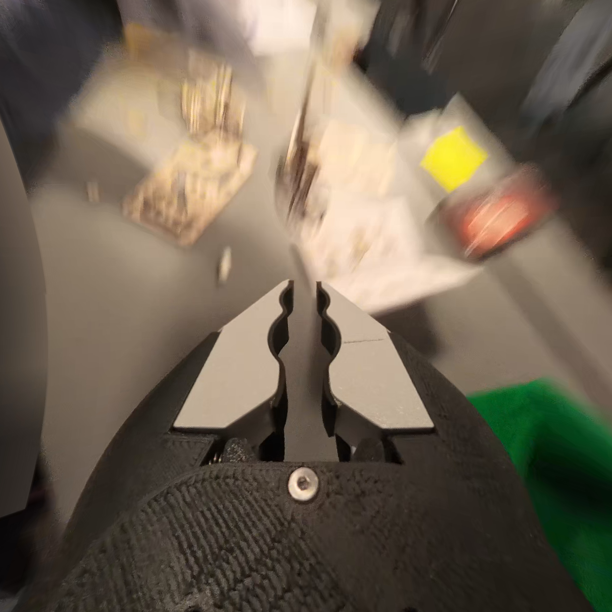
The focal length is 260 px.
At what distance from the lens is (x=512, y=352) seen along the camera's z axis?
0.343 m

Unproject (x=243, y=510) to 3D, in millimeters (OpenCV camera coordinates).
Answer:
(-11, 37, 47)

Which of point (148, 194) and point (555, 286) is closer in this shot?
point (148, 194)

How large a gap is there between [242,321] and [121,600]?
7.4 cm

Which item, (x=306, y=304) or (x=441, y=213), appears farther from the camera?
(x=441, y=213)

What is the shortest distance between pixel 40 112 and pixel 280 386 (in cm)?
40.2

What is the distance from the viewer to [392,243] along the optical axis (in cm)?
35.2

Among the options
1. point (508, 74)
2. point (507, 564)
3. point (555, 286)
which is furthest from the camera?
point (508, 74)

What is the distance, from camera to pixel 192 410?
6.8cm

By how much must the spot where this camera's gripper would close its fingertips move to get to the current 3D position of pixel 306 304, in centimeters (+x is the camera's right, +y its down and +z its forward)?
(0.1, 1.2, 15.6)

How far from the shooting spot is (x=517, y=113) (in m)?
1.866

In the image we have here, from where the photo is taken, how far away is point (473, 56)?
2.017m

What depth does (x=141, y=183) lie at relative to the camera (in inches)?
12.49

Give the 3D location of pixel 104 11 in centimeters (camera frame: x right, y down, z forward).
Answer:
(-16.9, -24.7, 21.6)

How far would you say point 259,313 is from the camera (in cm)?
10.7

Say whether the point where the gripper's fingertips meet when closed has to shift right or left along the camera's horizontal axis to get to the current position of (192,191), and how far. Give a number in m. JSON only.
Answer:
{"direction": "left", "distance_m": 0.144}

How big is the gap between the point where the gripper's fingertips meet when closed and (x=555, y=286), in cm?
45.9

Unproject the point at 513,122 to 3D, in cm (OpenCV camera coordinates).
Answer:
(147.4, -130.9, 182.9)

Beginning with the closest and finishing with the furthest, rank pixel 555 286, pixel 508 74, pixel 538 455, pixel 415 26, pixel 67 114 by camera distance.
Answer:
1. pixel 538 455
2. pixel 67 114
3. pixel 555 286
4. pixel 415 26
5. pixel 508 74

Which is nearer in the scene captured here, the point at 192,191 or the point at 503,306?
the point at 192,191

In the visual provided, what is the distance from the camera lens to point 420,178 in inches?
16.55

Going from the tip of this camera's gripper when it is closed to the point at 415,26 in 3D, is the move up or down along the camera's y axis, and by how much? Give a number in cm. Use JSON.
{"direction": "up", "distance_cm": 174.0}

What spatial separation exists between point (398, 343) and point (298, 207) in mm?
175

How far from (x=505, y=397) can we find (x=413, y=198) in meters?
0.301

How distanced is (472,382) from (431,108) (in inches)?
19.75

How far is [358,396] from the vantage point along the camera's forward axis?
0.072 m

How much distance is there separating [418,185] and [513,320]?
246 mm
